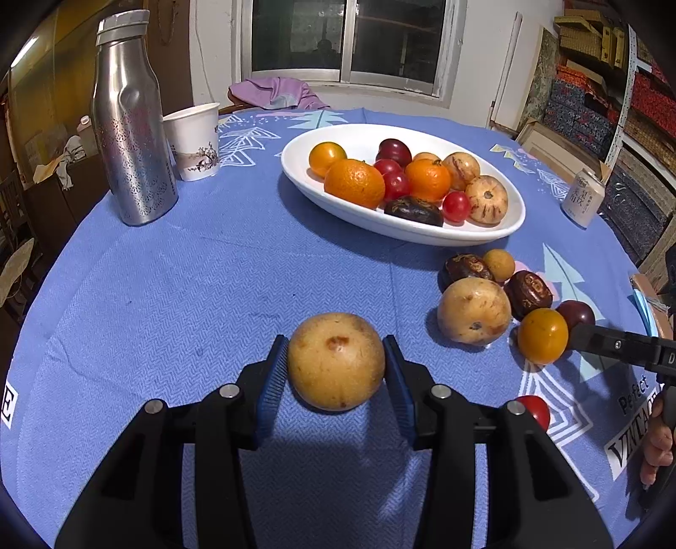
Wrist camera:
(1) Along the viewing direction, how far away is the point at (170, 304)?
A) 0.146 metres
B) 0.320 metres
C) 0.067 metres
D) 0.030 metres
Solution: A
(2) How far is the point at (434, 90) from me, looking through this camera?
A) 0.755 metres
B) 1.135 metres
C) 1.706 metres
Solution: B
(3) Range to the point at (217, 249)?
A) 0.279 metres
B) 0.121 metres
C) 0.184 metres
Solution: C
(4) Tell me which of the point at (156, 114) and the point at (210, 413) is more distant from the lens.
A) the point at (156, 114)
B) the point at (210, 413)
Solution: A
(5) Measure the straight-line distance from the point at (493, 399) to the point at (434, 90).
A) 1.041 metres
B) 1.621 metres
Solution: B
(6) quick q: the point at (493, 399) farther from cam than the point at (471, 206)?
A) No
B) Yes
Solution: A
